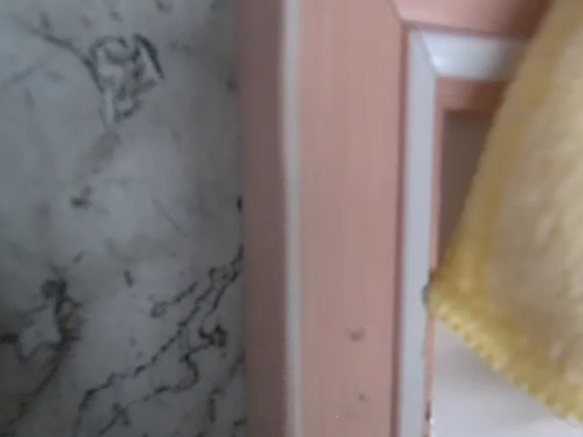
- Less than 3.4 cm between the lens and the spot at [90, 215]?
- no
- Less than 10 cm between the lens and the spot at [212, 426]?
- yes
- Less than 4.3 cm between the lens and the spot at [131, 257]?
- no
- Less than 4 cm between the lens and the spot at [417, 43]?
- no
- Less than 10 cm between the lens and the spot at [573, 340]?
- yes
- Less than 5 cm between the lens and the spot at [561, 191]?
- no
